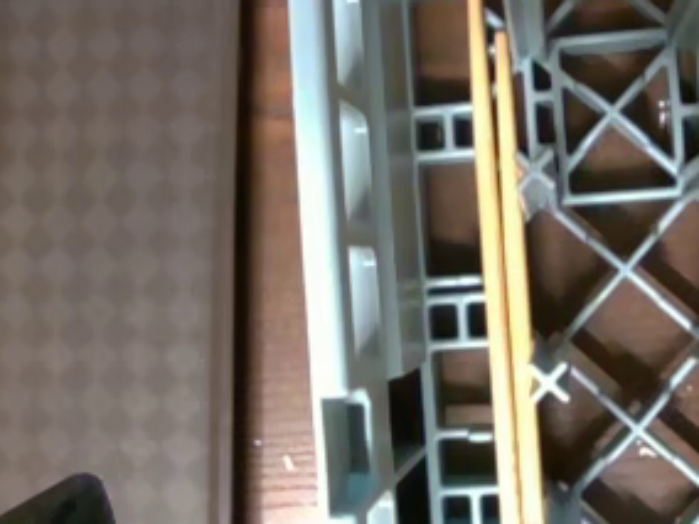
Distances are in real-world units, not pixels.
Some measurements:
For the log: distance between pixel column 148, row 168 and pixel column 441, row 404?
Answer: approx. 5.8 in
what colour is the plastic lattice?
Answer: it's a light grey.
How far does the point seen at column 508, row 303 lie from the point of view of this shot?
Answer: approx. 10.7 in
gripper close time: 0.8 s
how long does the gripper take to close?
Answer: it takes 0.8 s to close.
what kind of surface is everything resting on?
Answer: a reddish-brown wooden surface
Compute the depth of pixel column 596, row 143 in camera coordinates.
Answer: approx. 10.8 in
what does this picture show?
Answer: a close-up from above of a grey plastic lattice rack or crate with two thin wooden sticks lying in it, next to a flat brownish patterned panel on a wooden surface.
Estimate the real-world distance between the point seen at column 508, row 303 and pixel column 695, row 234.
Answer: approx. 2.9 in
